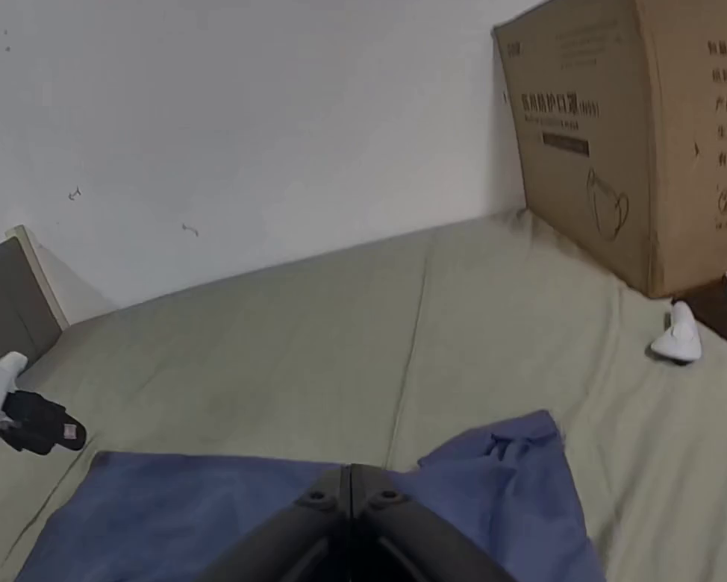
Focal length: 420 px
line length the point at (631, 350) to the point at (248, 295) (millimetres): 811
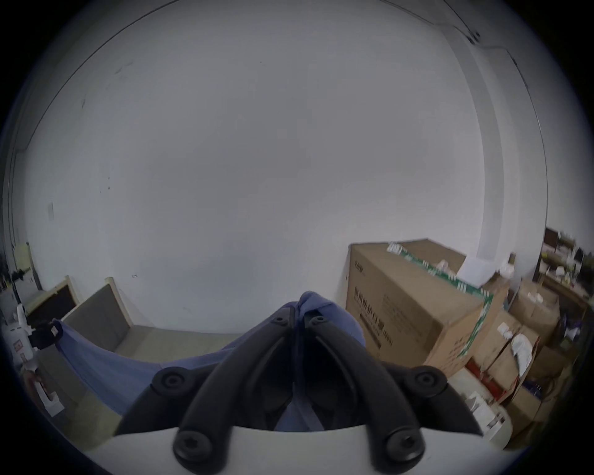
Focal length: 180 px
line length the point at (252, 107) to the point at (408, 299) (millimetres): 945
